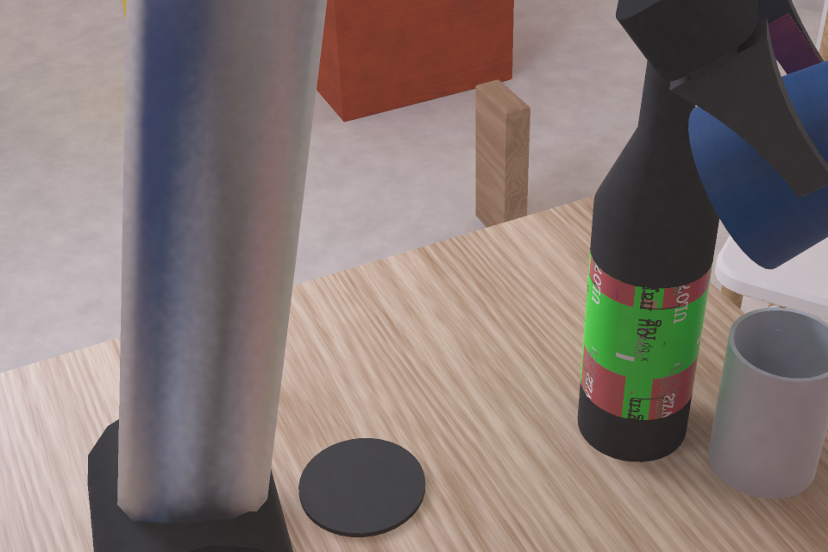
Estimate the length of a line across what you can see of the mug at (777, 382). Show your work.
True size ≈ 12.5 cm
Opposite edges: (757, 497), (790, 309)
Apparent size = √((790 - 757)² + (497 - 309)²) = 191 px
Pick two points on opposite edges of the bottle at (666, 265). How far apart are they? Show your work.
True size ≈ 7.4 cm
Opposite edges: (590, 253), (711, 272)
Apparent size = √((711 - 590)² + (272 - 253)²) = 122 px
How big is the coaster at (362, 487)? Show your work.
True size ≈ 8.4 cm
Opposite edges: (298, 487), (424, 487)
Apparent size = 424 - 298 = 126 px
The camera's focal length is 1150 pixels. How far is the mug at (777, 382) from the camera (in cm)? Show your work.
Distance = focal length · true size / apparent size = 1150 · 12.5 / 191 = 75.3 cm
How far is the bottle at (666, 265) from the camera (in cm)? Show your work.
Distance = focal length · true size / apparent size = 1150 · 7.4 / 122 = 69.8 cm
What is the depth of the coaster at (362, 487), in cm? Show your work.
Distance = focal length · true size / apparent size = 1150 · 8.4 / 126 = 76.7 cm
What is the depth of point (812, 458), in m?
0.738
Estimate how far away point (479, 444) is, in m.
0.799
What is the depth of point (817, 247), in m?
1.478
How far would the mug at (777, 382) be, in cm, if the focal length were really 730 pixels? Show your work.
Distance = focal length · true size / apparent size = 730 · 12.5 / 191 = 47.8 cm
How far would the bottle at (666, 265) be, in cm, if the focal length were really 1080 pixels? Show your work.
Distance = focal length · true size / apparent size = 1080 · 7.4 / 122 = 65.5 cm
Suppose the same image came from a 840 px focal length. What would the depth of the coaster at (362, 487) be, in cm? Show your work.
Distance = focal length · true size / apparent size = 840 · 8.4 / 126 = 56.0 cm
